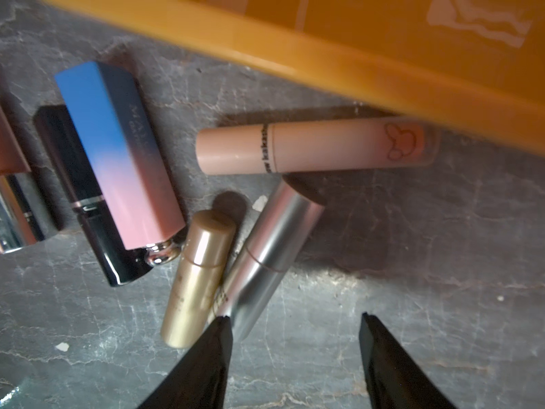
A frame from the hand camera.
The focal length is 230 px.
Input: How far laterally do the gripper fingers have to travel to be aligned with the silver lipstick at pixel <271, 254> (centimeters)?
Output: About 1.0 cm left, I think.
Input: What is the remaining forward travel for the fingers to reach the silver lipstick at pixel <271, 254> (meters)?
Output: Roughly 0.015 m ahead of the tips.
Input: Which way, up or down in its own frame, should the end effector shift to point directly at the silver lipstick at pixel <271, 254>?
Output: You'd move up.
